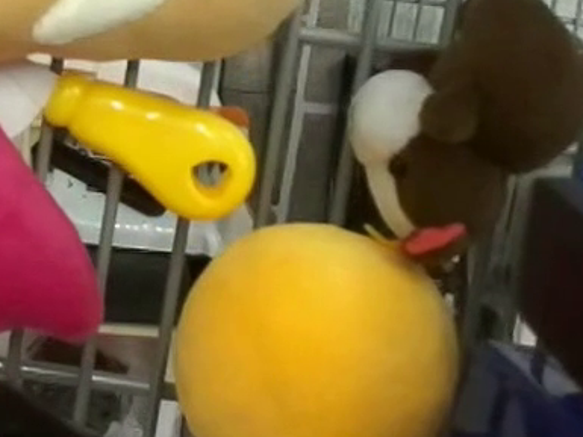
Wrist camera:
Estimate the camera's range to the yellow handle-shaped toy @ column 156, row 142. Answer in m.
The yellow handle-shaped toy @ column 156, row 142 sits about 0.284 m away.
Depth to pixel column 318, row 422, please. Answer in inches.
It's about 10.5 in away.
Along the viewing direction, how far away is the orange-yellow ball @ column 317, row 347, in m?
Around 0.264 m.
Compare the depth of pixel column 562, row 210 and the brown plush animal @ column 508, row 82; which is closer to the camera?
The nearer one is pixel column 562, row 210.
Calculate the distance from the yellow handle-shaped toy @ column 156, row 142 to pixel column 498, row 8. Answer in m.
approx 0.087 m
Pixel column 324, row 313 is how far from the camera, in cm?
26.5 cm or so.
